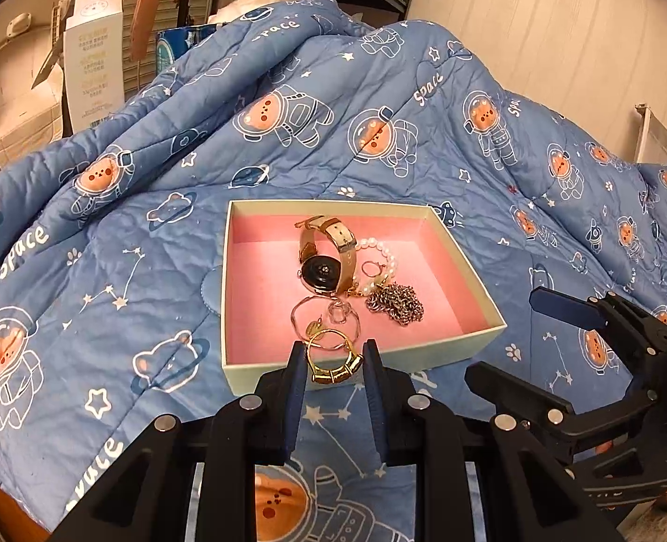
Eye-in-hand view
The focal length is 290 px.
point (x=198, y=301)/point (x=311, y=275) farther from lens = point (x=311, y=275)
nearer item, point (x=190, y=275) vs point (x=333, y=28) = point (x=190, y=275)
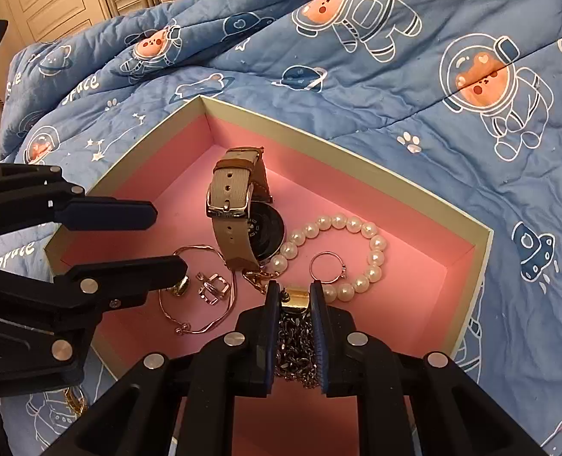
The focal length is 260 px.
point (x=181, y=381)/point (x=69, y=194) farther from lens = point (x=69, y=194)
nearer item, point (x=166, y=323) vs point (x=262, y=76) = point (x=166, y=323)
